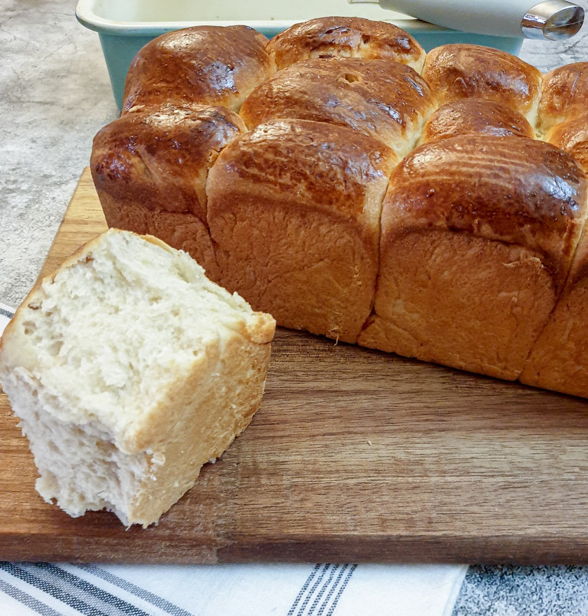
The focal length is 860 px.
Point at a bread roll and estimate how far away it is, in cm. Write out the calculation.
Position in the image: (301, 223)
Opposite edges: (286, 121), (317, 332)
Span in the image = √((317 − 286)² + (332 − 121)²) = 213 px
Actual span ≈ 8.5 cm
Distance from the camera = focal length × actual span / span in the image = 860 × 8.5 / 213 = 34.3 cm
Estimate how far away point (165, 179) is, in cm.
34.9
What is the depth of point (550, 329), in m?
0.338
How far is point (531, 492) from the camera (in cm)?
32.1
